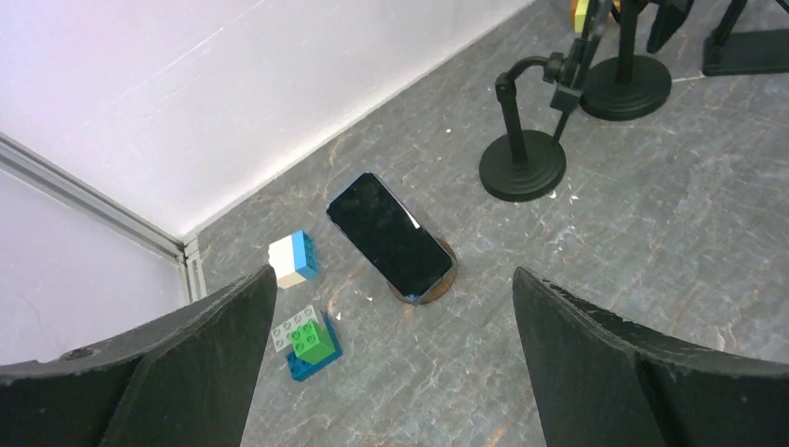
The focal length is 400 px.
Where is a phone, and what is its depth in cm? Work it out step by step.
Position in the image: (398, 246)
Edges: (345, 189), (435, 285)
Size in the image = sqrt((435 - 345)^2 + (285 - 189)^2) = 132 px
True size ≈ 14.6 cm
Distance = focal length * true size / size in the image = 400 * 14.6 / 132 = 44.2 cm
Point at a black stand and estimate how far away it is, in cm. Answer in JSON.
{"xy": [741, 53], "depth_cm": 50.7}
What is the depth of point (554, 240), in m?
0.47
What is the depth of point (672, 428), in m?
0.06
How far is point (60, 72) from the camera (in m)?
0.52
